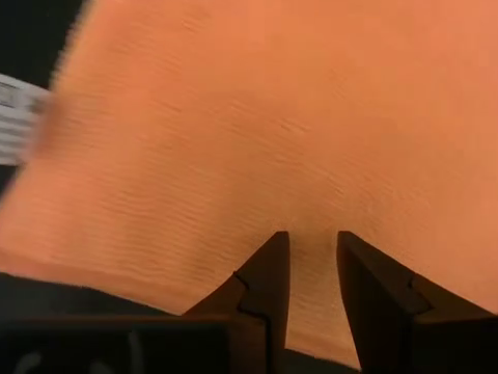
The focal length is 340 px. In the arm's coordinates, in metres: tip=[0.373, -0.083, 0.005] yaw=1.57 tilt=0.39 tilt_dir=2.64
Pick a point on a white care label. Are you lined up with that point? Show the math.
White care label: pixel (1, 117)
Going straight down, the gripper lands at: (311, 246)
Gap right in the picture ~ -0.098 m
Gap up in the picture ~ 0.043 m
Picture right, in the arm's axes = (cos(yaw), sin(yaw)) = (cos(1.57), sin(1.57)) = (0.001, 1.000)
Picture up, in the arm's axes = (-sin(yaw), cos(yaw)) = (-1.000, 0.001)
Move = gap right * picture right + gap up * picture up = -0.098 * (0.001, 1.000) + 0.043 * (-1.000, 0.001) = (-0.043, -0.098) m
Goal = tip + move = (0.373, -0.083) + (-0.043, -0.098) = (0.330, -0.181) m
Length of the move = sqrt((-0.043)**2 + (-0.098)**2) = 0.107 m
Lined up (within 0.02 m)? 0.107 >= 0.02, so no
